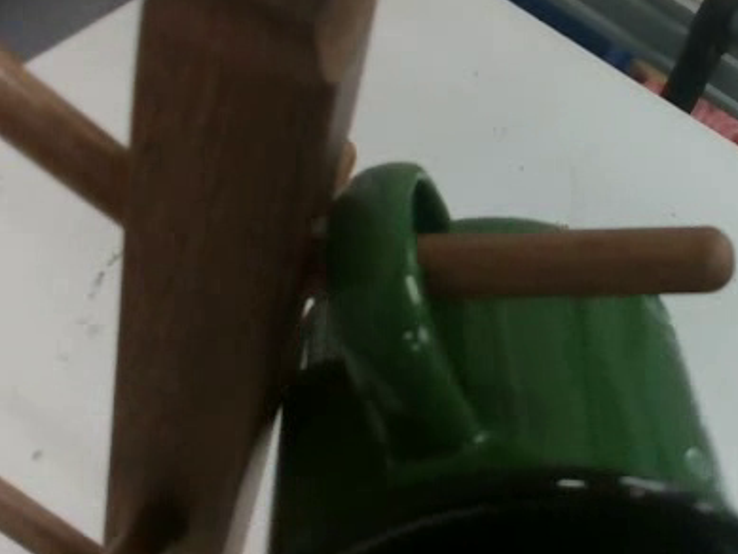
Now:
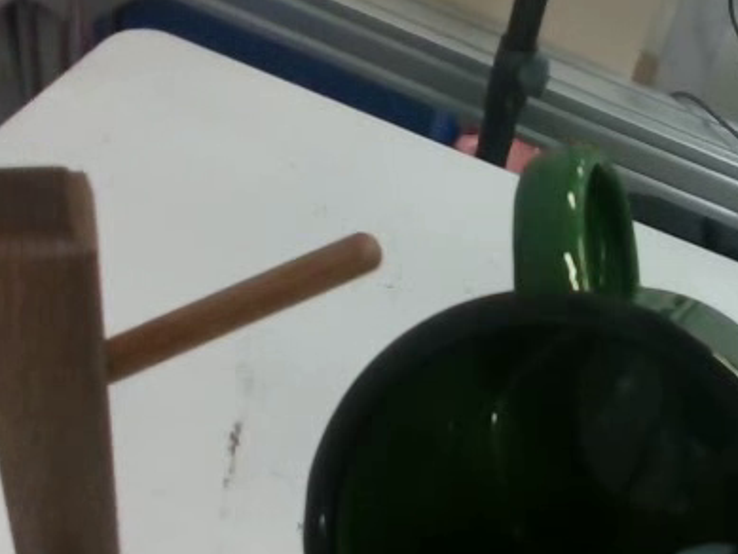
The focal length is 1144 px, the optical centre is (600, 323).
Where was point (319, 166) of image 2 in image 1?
[502, 80]
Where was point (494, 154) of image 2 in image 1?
[682, 99]
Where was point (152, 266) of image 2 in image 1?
hidden
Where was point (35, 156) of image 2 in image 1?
hidden
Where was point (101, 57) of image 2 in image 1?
out of view
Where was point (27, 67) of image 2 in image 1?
out of view
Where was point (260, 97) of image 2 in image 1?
out of view
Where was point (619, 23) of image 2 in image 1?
out of view
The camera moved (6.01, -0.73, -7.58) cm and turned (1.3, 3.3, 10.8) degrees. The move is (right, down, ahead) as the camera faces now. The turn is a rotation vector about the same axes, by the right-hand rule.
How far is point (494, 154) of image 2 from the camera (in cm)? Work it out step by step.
Match in image 1: (682, 99)
Lens distortion: small
Corrected for the turn = (682, 99) rotated by (-1.3, -3.3, -10.8) degrees = (575, 121)
Disparity in x = 575 - 494 = 81 px
Pixels from centre = 575 - 600 = -25 px
Depth = (focal length * move right - pixels from centre * move ahead) / disparity = (1144 * 6.01 - (-25) * (-7.58)) / 81 = (6875.44 - 189.5) / 81 = 6685.94 / 81 = 82.5 cm
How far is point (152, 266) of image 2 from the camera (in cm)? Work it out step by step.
Match in image 1: hidden, so can't triangulate
Depth by eye ≈ 63.4 cm
